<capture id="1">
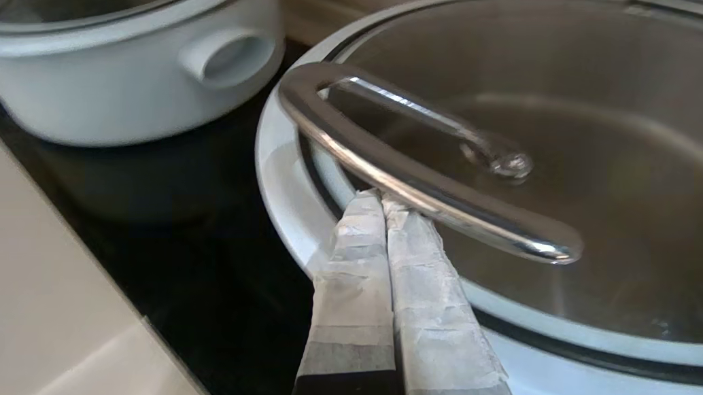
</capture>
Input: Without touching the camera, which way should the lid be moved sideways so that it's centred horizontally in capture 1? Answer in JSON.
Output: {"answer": "left"}
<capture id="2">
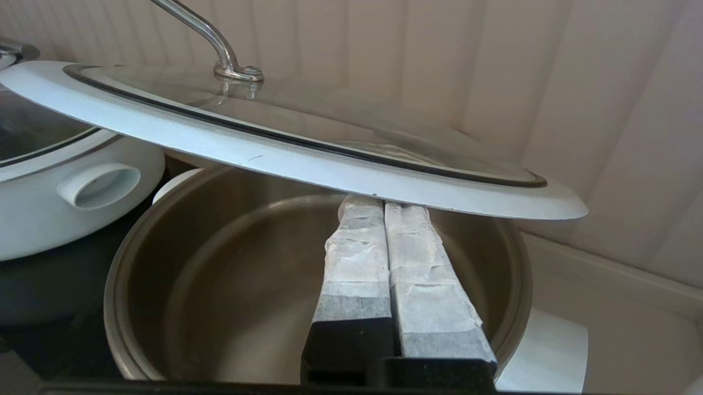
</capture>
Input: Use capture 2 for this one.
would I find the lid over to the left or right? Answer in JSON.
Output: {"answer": "left"}
